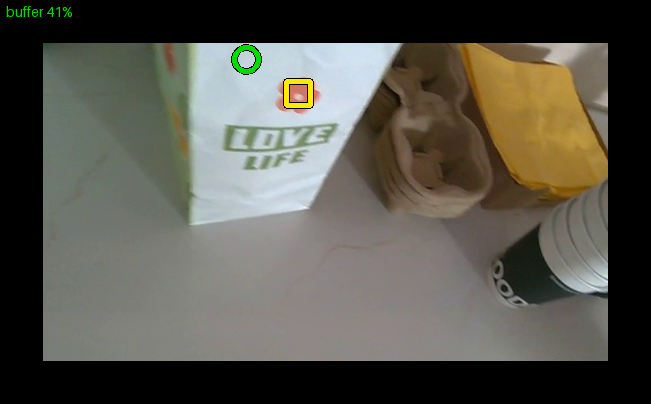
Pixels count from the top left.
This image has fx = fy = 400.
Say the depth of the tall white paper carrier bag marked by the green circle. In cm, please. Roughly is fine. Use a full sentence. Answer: Looking through the camera, the tall white paper carrier bag marked by the green circle is about 20 cm away.
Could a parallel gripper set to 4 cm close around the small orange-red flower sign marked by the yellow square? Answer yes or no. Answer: Yes.
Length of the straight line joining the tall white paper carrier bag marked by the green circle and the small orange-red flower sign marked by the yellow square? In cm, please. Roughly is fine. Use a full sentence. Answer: Taking depth into account, the tall white paper carrier bag marked by the green circle and the small orange-red flower sign marked by the yellow square are 4 cm apart.
